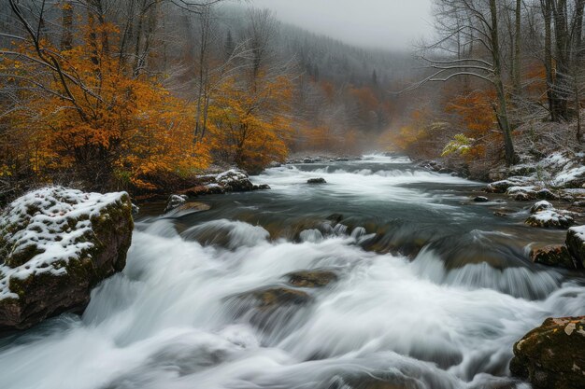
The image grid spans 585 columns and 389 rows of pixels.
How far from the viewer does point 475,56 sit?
2039cm

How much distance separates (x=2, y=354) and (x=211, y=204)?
5.89 m

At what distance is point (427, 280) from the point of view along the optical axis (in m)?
4.82

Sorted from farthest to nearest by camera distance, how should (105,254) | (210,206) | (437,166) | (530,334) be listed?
(437,166) > (210,206) > (105,254) > (530,334)

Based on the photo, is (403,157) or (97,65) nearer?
(97,65)

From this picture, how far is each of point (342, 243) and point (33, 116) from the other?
21.3ft

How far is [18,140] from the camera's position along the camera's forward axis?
6520 millimetres

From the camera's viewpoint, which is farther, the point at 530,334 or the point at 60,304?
the point at 60,304

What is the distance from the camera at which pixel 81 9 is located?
10703 mm

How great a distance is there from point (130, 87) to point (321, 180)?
9778 mm

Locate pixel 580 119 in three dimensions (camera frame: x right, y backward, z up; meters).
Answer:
(9.38, -10.48, 2.43)

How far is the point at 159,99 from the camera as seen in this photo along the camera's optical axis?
8.41 meters

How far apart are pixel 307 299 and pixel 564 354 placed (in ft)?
8.79

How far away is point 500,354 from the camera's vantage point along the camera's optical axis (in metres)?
3.27

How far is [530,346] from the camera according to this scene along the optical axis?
2660mm

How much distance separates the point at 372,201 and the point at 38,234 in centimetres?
824

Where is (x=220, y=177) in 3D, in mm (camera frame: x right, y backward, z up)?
(-2671, -11883, 620)

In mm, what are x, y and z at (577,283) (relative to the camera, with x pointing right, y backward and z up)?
(3624, -4090, -1127)

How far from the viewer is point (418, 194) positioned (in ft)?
38.5

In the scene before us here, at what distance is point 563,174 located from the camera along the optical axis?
31.7 ft

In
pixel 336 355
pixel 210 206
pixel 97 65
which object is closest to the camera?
pixel 336 355

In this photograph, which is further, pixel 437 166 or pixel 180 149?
pixel 437 166

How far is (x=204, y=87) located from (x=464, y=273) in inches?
541
